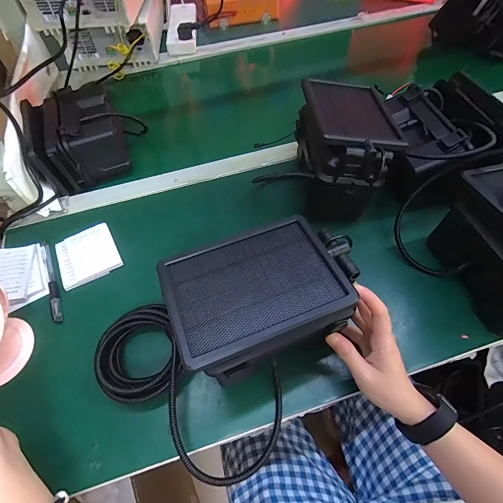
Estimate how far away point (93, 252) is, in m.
0.478
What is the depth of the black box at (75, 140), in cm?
57.3
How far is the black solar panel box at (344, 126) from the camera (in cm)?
45.5
